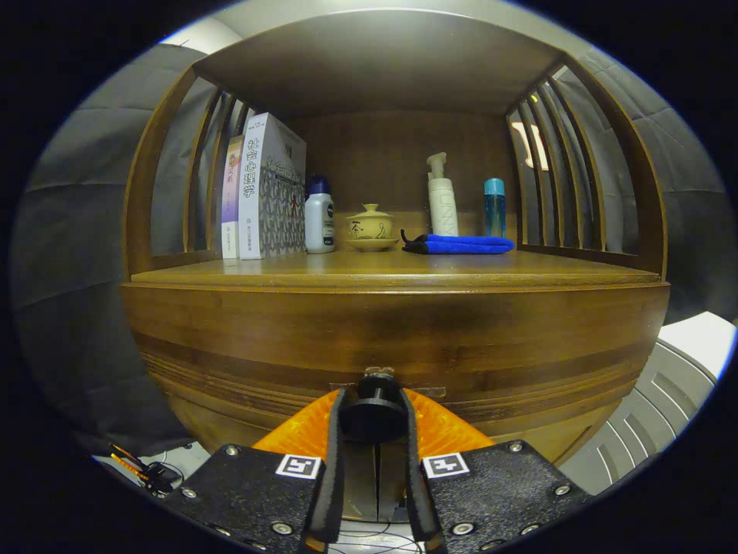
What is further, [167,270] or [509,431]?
[167,270]

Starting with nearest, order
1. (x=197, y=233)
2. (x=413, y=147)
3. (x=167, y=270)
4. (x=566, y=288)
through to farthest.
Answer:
(x=566, y=288), (x=167, y=270), (x=197, y=233), (x=413, y=147)

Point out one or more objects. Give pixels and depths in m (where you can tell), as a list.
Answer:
- small lidded cup (370, 225): 0.368 m
- teal-capped bottle (494, 208): 0.366 m
- countertop (395, 269)
- folded blue cloth (460, 245): 0.310 m
- tall pump bottle (442, 200): 0.388 m
- white bottle (319, 215): 0.363 m

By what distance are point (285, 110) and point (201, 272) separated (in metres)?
0.470

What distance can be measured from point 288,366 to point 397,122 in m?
0.551

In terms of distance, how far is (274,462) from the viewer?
0.058 m

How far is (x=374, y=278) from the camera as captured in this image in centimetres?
15.5

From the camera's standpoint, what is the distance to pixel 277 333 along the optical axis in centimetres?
16.0

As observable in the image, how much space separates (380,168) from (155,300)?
462mm

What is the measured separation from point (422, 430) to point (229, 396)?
170 millimetres

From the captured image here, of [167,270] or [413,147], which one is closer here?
[167,270]

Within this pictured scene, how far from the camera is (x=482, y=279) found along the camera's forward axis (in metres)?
0.147

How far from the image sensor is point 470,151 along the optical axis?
438 millimetres

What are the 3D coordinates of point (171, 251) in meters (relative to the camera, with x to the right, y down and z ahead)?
(-0.255, -0.042, 0.249)

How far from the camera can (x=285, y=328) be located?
0.521 ft

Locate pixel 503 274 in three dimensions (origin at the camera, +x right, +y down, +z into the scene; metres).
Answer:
(0.088, -0.003, 0.148)

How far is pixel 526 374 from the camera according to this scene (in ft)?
0.460

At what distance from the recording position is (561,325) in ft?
0.424
